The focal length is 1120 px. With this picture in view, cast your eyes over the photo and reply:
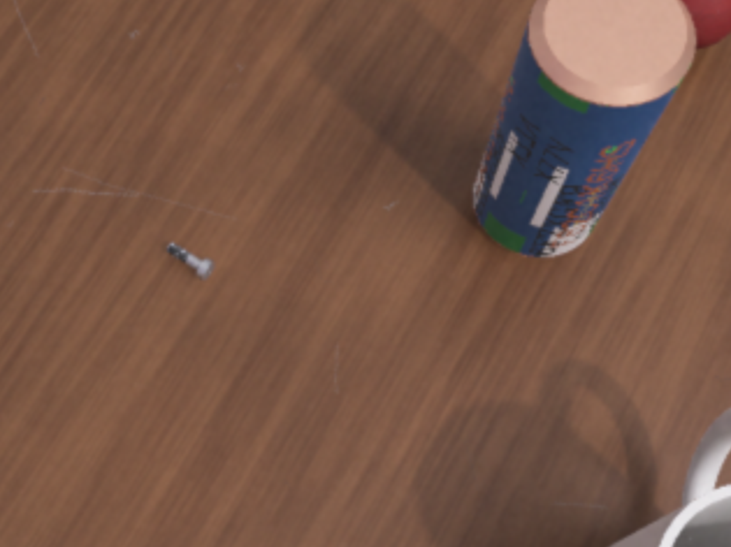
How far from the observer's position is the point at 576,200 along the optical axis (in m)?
0.430

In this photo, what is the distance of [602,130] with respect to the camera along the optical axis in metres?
0.381

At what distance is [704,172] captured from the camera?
0.505 m

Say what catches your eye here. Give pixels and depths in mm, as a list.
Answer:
- can (578, 105): 370 mm

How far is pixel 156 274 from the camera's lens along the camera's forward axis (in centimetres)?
47.4

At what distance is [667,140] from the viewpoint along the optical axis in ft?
1.675

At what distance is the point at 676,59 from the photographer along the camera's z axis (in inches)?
14.48
